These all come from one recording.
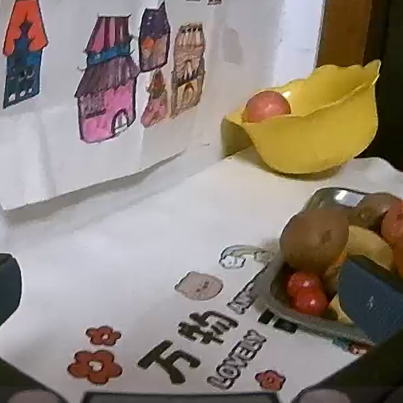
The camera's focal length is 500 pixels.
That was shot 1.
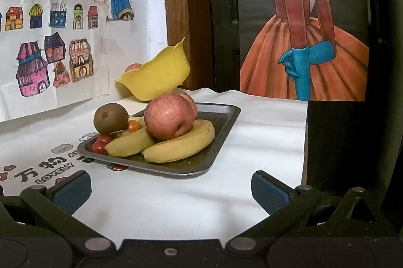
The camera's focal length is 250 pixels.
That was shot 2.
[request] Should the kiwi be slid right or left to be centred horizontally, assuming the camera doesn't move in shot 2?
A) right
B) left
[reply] A
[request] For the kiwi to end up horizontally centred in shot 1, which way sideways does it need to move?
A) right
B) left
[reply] B
